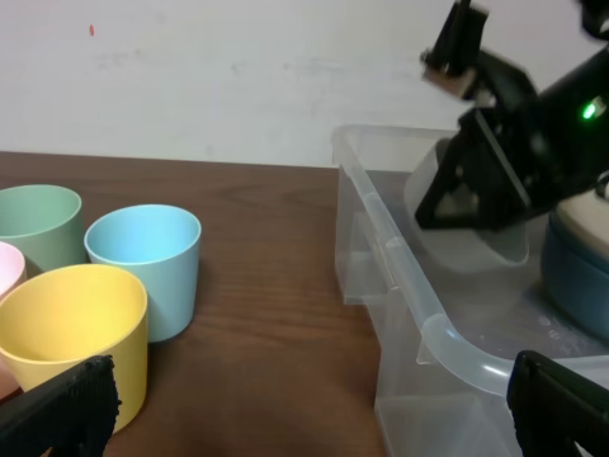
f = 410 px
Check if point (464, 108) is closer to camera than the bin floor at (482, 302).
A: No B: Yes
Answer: A
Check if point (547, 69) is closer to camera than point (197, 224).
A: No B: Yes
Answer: A
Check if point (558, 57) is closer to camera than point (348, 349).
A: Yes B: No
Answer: B
